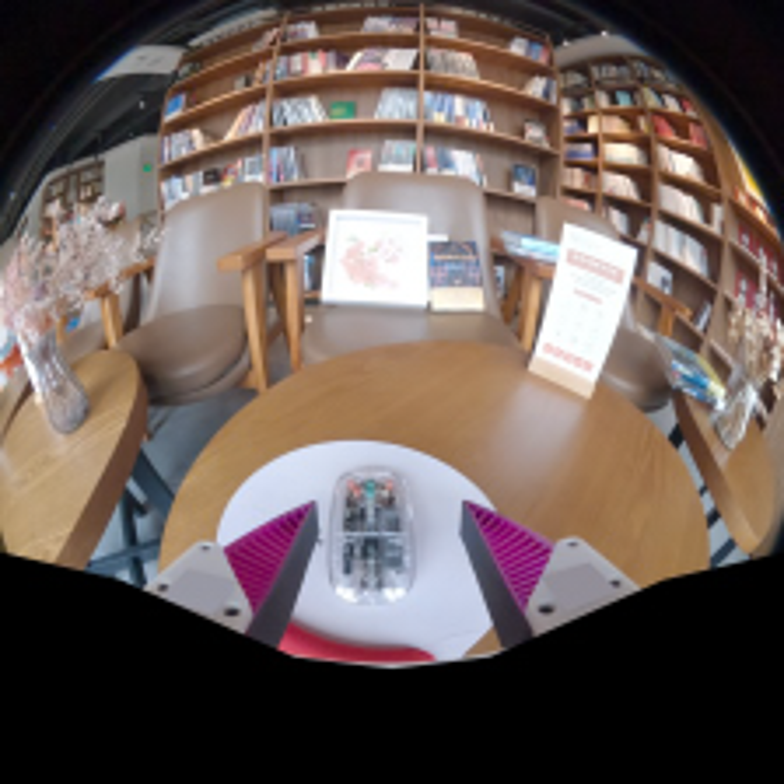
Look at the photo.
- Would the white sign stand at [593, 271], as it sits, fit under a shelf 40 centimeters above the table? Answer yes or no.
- yes
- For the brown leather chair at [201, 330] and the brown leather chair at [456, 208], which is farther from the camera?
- the brown leather chair at [456, 208]
